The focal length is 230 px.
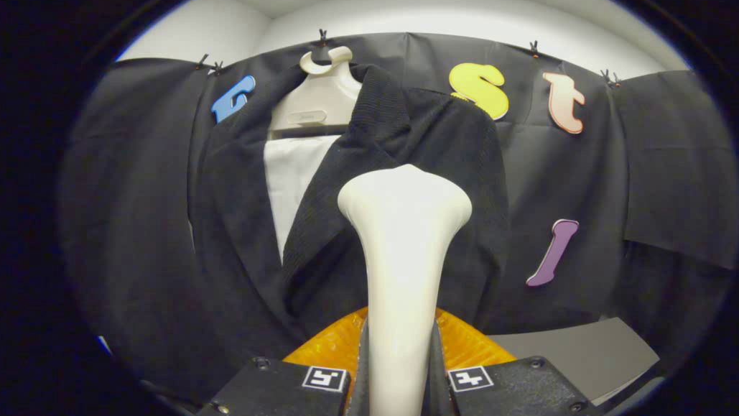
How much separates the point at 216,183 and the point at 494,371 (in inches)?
11.99

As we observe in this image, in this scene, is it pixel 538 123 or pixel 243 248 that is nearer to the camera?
pixel 243 248

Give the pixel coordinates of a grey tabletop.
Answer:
(584, 356)

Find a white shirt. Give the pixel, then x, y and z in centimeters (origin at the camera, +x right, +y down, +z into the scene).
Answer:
(292,177), at (-7.9, -3.5, 22.6)

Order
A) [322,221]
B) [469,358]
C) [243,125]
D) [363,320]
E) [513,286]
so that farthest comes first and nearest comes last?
[513,286]
[243,125]
[322,221]
[363,320]
[469,358]

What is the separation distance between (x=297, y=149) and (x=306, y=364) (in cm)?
21.5

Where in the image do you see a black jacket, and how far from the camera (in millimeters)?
(238, 228), 224 millimeters

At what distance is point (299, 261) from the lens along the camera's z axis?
20.1 centimetres

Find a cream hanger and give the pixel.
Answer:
[316, 98]

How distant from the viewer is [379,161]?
19.4 cm

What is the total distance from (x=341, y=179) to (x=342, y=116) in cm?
8.5

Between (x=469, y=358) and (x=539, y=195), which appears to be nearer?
(x=469, y=358)

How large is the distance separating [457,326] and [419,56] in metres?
0.835

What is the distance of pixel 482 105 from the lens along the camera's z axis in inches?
22.71

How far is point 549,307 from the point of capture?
609 mm

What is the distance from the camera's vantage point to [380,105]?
0.204 metres

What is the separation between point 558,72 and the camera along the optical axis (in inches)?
18.39

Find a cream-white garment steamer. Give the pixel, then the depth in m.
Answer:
(403, 242), 0.120 m

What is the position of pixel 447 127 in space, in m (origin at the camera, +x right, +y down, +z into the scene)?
(0.073, -0.091, 0.203)

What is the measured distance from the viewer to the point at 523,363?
0.166ft

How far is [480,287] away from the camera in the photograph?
199mm
